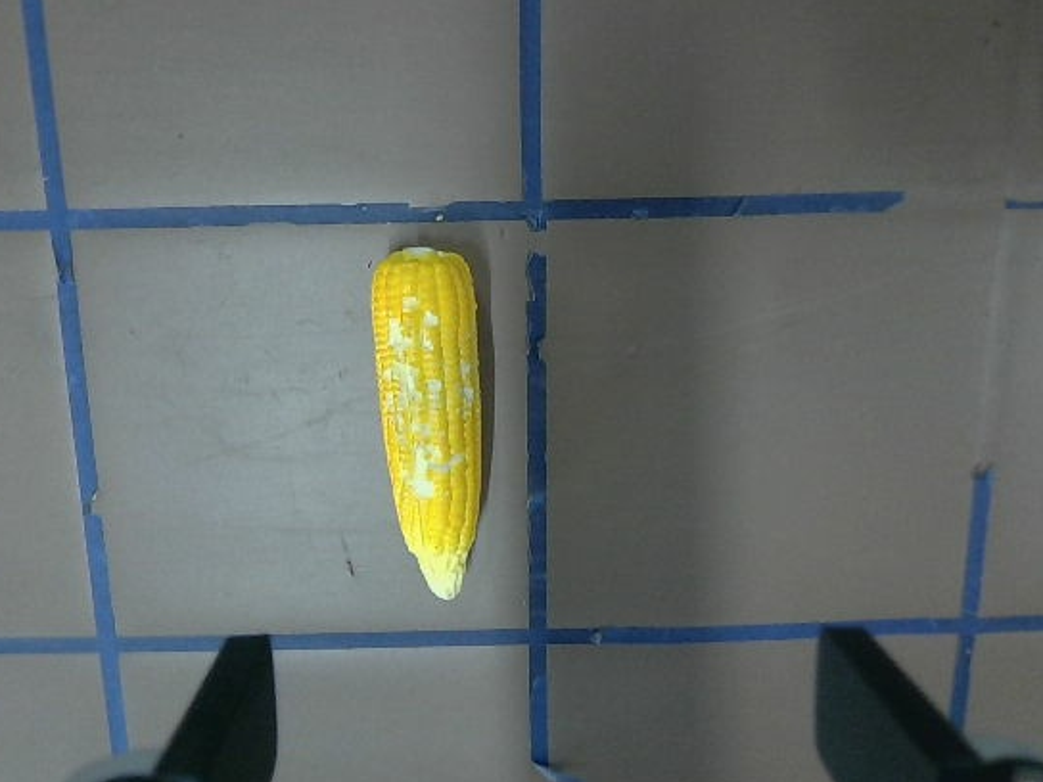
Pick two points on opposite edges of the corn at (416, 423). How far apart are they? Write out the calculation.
Physical size ≈ 4.7 cm
Edge pixels: (381, 426), (479, 420)
Size in pixels = √((479 − 381)² + (426 − 420)²) = 98 px
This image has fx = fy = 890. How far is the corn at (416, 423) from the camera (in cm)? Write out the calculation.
Distance = focal length × physical size ÷ size in pixels = 890 × 4.7 ÷ 98 = 42.7 cm
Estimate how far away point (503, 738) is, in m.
0.512
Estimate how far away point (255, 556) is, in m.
0.483
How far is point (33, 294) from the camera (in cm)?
44.5
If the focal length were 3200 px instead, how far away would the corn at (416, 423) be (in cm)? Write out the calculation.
Distance = focal length × physical size ÷ size in pixels = 3200 × 4.7 ÷ 98 = 153.5 cm
